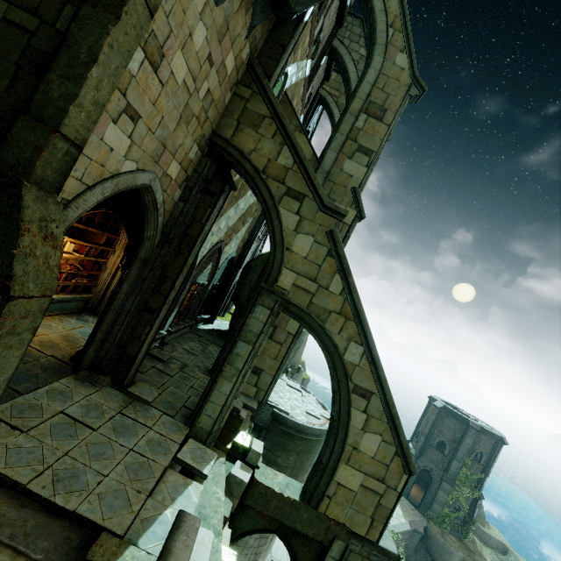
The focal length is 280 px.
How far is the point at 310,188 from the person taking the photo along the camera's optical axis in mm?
7980

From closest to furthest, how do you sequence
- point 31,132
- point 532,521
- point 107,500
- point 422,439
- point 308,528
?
point 31,132
point 107,500
point 308,528
point 422,439
point 532,521

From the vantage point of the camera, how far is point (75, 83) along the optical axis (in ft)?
13.2

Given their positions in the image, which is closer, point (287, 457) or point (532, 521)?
point (287, 457)

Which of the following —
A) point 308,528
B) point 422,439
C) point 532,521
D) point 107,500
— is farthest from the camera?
point 532,521

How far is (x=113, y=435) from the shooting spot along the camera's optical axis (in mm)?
6422

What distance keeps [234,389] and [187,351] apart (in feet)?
21.3

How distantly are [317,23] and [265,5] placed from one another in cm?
717

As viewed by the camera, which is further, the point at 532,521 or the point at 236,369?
the point at 532,521

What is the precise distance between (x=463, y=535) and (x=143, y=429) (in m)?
33.7

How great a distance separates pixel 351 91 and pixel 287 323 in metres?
14.4

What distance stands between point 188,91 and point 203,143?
1.78 m

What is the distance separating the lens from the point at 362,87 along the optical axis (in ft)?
40.6

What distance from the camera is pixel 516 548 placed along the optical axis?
185ft

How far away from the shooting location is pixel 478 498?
2598cm

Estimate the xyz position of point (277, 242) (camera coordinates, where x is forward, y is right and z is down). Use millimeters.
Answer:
(8023, -88, -1091)

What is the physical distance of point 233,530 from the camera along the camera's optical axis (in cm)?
793

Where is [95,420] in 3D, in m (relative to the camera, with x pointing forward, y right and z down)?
(6.53, -4.32, 3.26)

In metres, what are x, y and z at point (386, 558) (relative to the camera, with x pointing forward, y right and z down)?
(7.84, 2.95, 7.78)

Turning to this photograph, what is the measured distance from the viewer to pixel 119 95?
181 inches

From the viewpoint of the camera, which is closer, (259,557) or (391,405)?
(391,405)

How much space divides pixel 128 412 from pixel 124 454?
1.44 metres

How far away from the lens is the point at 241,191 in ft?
44.8
